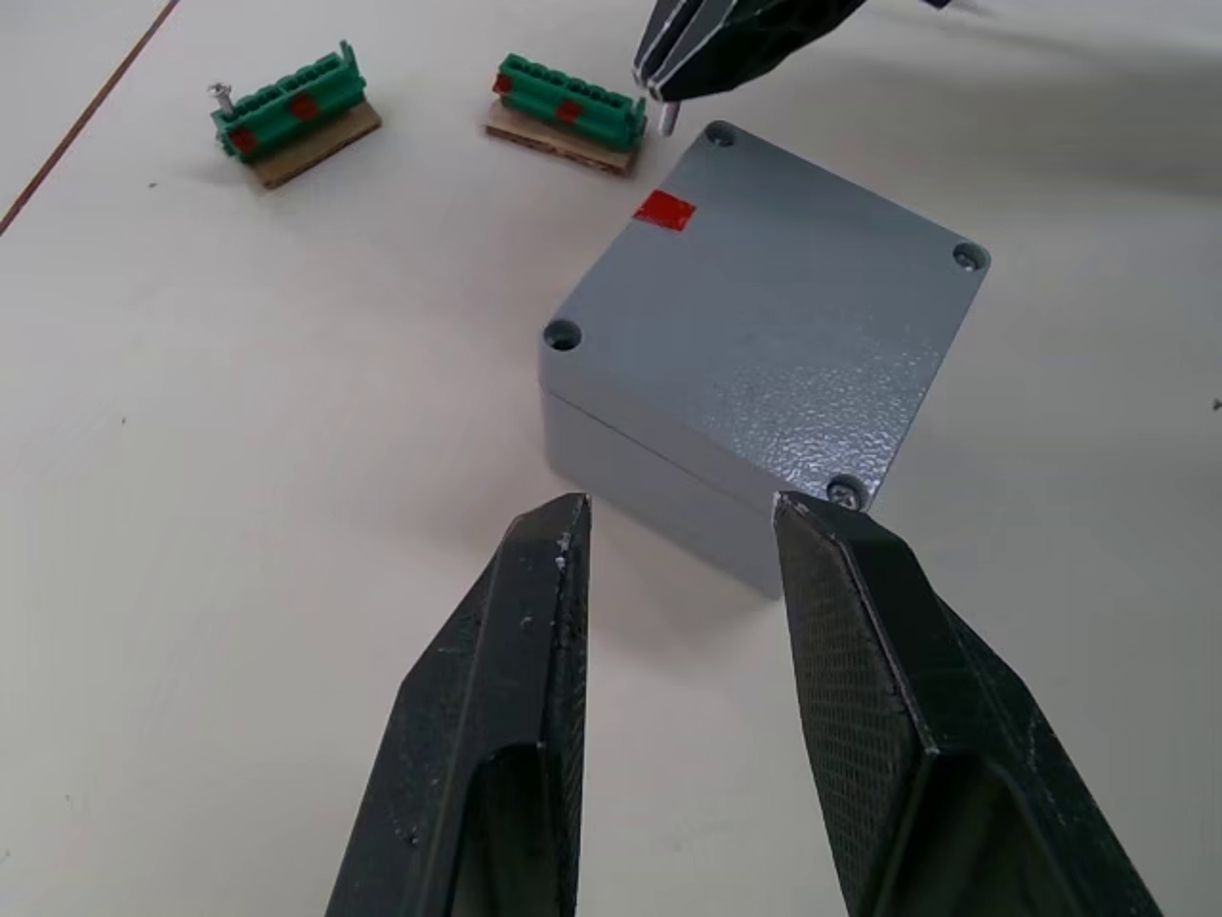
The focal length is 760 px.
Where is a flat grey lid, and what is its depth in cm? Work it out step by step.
Pixel: (766, 327)
Endpoints: (611, 248), (920, 403)
Size in the image = sqrt((920 - 611)^2 + (403 - 248)^2) = 346 px
Actual size: about 7.1 cm
Distance = focal length * actual size / size in the image = 760 * 7.1 / 346 = 15.6 cm
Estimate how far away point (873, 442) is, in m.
0.145
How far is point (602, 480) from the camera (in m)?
0.183
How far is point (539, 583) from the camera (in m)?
0.072
